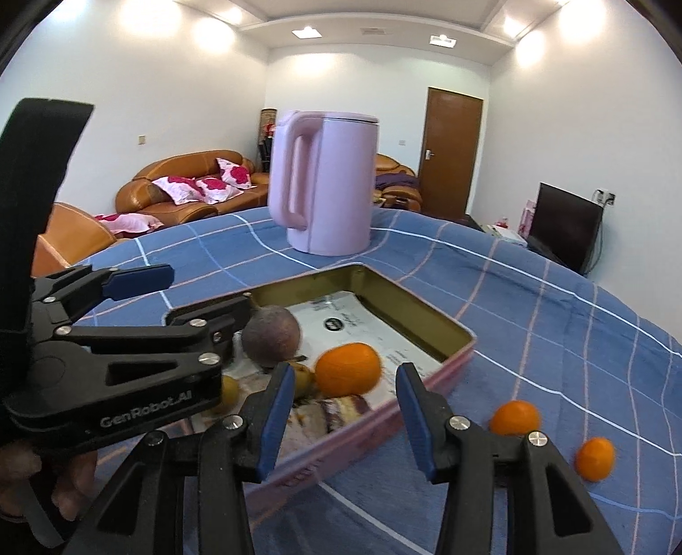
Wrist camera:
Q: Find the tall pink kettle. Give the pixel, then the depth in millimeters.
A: x=325, y=183, 366 mm
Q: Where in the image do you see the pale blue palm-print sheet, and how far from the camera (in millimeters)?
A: No pale blue palm-print sheet visible
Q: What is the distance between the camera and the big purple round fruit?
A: 184 mm
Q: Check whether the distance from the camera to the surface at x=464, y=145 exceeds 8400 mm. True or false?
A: False
